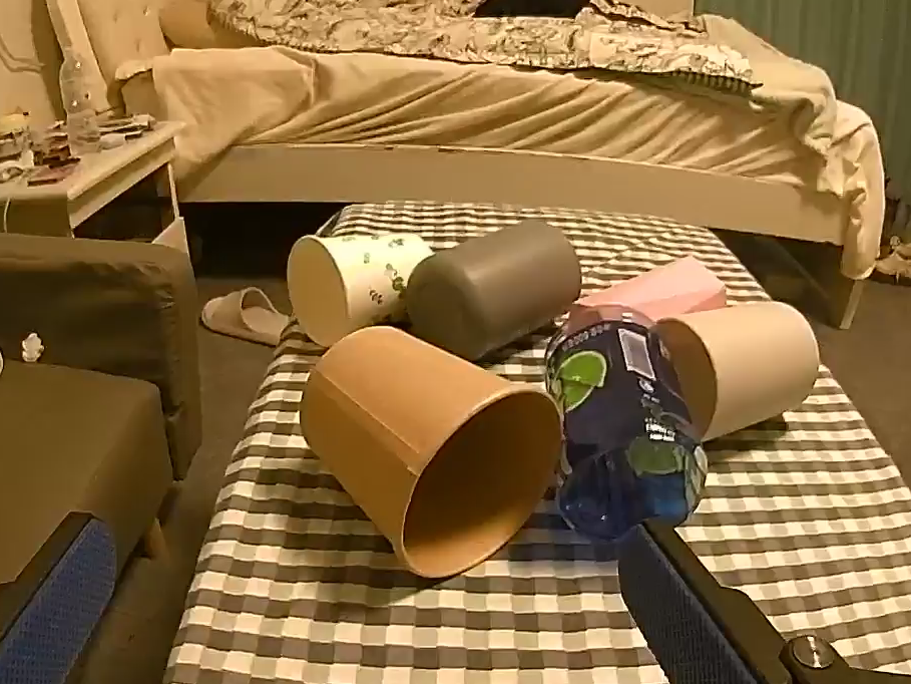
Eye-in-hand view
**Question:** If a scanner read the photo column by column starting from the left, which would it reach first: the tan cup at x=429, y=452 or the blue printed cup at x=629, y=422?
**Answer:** The tan cup

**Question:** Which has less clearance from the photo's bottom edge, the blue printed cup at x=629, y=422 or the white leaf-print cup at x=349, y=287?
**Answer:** The blue printed cup

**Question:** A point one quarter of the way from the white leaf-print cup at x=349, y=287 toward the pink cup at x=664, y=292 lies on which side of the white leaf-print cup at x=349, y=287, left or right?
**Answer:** Right

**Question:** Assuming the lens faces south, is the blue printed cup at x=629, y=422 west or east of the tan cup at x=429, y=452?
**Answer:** West

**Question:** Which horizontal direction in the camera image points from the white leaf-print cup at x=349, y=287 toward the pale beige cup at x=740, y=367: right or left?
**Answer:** Right

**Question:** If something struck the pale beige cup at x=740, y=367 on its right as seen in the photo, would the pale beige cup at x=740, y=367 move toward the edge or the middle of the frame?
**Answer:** The middle

